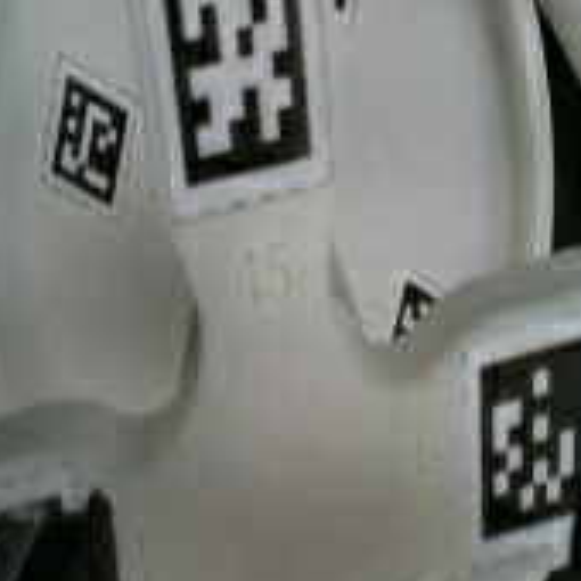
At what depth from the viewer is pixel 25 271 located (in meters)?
0.184

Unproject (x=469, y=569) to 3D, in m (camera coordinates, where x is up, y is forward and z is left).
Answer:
(-0.029, 0.099, -0.033)

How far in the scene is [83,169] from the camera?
179 millimetres

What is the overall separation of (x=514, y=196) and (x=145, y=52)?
0.504 feet

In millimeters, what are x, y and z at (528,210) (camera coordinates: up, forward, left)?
(16, 190, -85)

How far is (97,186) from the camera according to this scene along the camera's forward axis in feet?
0.593

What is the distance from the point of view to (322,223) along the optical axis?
8.6 cm

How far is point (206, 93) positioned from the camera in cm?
8.0

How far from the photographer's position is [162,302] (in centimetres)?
19.0

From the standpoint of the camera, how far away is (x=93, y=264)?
0.186 metres

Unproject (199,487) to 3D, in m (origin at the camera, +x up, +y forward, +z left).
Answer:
(-0.019, 0.093, 0.015)

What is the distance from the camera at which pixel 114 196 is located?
0.182m

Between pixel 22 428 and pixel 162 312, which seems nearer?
pixel 22 428

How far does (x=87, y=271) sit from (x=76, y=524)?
120 millimetres

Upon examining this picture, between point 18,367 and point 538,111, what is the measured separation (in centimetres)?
18.3

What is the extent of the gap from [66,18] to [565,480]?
0.156 meters

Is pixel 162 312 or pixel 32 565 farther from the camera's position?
pixel 162 312

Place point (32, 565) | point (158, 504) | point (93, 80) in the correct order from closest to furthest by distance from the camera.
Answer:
point (32, 565) → point (158, 504) → point (93, 80)

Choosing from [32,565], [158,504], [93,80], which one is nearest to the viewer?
[32,565]

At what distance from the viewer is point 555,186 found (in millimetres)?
202

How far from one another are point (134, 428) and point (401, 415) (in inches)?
1.80

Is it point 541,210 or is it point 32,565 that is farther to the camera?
point 541,210

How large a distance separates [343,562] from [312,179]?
0.130 ft
